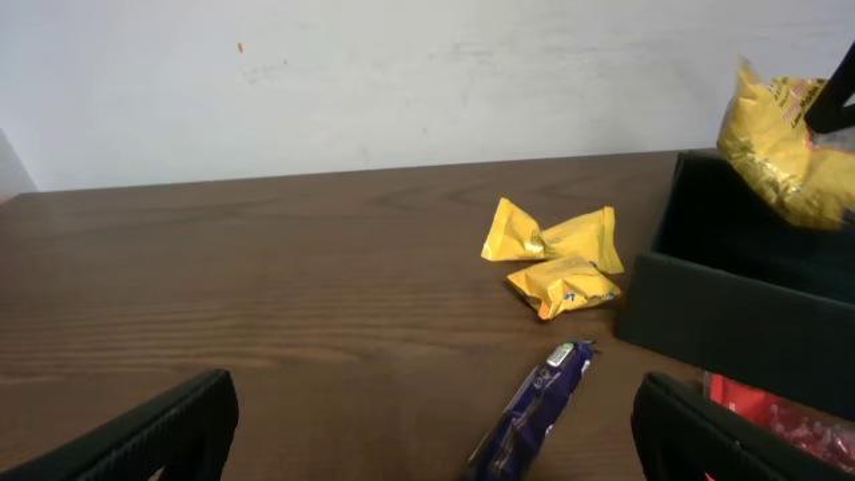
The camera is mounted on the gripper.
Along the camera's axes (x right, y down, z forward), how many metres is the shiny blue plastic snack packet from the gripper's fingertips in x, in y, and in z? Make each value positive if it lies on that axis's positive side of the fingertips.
(0.039, 0.072, 0.120)
